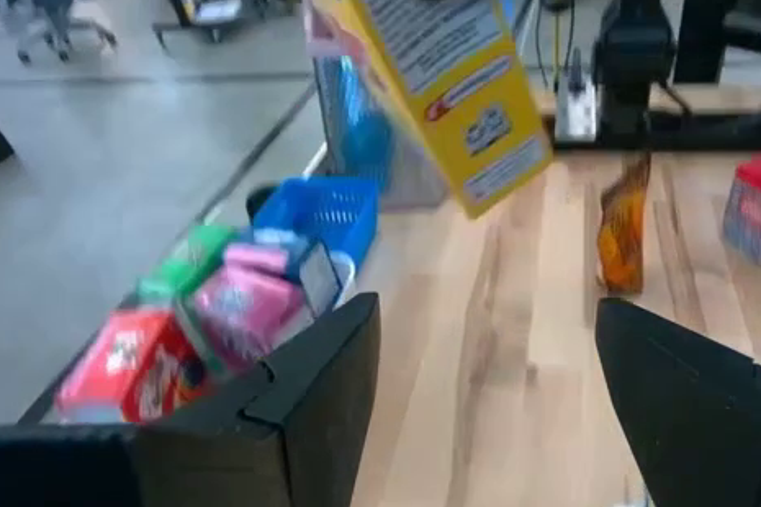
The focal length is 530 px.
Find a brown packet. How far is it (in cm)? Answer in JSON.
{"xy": [621, 234], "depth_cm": 44.5}
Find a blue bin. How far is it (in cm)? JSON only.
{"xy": [326, 208], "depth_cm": 59.4}
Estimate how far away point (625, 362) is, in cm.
9.2
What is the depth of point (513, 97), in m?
0.19
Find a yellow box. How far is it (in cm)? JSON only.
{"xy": [431, 48], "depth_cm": 16.5}
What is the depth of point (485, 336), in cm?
46.0
